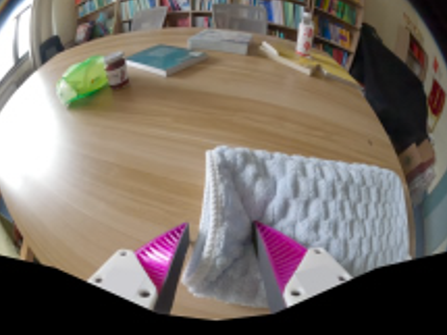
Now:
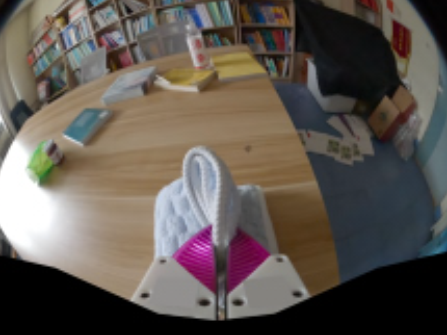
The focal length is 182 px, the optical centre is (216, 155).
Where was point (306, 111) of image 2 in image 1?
hidden
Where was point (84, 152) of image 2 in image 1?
[165, 83]
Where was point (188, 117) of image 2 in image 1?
[309, 92]
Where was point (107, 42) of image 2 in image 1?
[169, 3]
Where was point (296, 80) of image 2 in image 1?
hidden
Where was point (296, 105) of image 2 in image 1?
hidden
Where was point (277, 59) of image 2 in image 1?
hidden
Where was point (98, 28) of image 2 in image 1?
out of view
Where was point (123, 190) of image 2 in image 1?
[257, 141]
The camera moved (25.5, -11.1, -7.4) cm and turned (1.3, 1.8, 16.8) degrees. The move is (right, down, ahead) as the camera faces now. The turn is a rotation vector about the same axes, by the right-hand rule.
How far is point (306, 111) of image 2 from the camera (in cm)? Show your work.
Same point in image 1: hidden, so can't triangulate
Estimated depth ~ 155.2 cm
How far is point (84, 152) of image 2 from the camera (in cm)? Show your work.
Same point in image 1: (165, 83)
Lens distortion: too large to triangulate
Estimated depth ~ 47.4 cm
